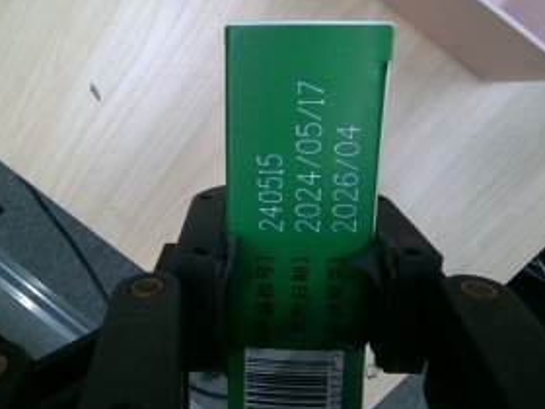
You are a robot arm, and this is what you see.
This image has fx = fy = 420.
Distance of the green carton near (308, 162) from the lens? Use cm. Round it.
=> 8
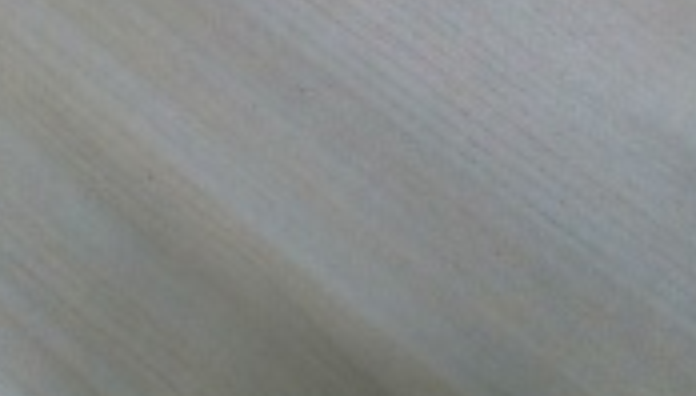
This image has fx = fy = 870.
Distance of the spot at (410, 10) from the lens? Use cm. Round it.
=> 15
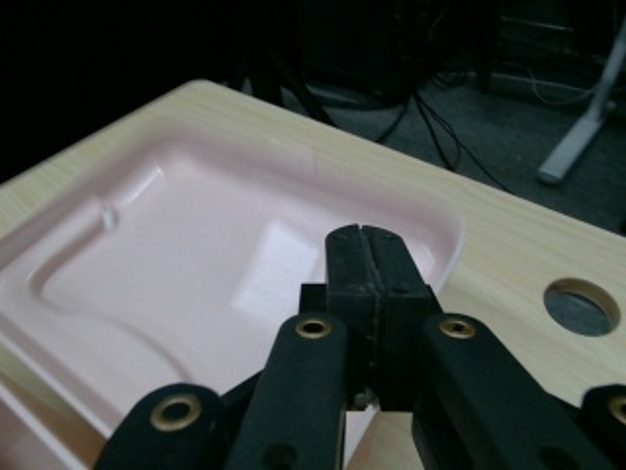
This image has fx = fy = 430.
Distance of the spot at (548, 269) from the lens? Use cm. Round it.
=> 32
